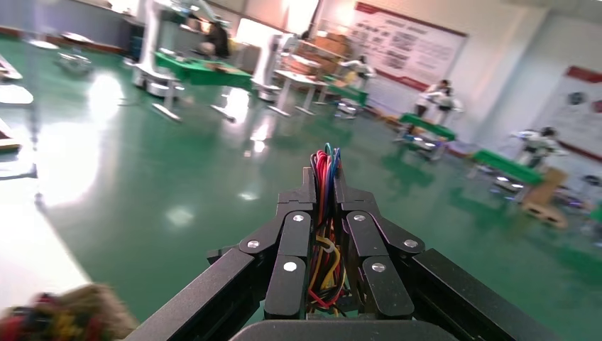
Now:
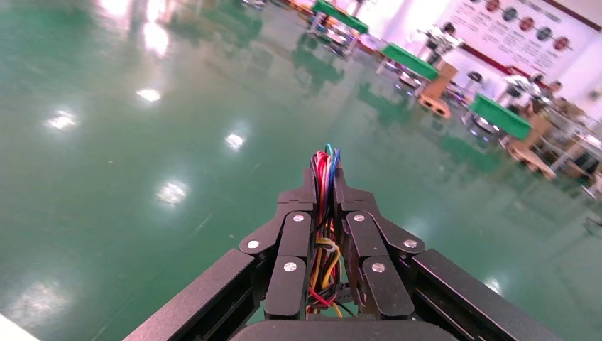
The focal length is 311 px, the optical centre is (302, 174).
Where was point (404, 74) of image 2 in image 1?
[500, 178]
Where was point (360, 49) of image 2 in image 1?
[449, 154]
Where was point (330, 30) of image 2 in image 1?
[417, 138]
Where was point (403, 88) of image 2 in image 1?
[501, 193]
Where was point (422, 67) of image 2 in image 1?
[520, 172]
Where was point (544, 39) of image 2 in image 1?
out of view
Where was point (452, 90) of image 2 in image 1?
[563, 195]
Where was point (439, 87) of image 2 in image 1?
[545, 192]
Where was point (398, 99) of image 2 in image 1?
[495, 203]
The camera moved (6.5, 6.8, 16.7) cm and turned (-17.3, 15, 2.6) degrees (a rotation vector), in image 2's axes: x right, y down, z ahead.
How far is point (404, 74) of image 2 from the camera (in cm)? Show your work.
Match in image 1: (500, 178)
Lens distortion: small
With the camera's turn undone = (500, 178) rotated by (17.3, -15, -2.6) degrees = (403, 80)
Disparity in y = 80 - 74 = 6 px, too small to triangulate
Depth: about 616.5 cm
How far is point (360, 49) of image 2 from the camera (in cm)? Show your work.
Match in image 1: (449, 154)
Lens distortion: small
With the camera's turn undone = (449, 154) rotated by (17.3, -15, -2.6) degrees = (361, 55)
Disparity in y = 55 - 49 = 6 px, too small to triangulate
Depth: about 672.5 cm
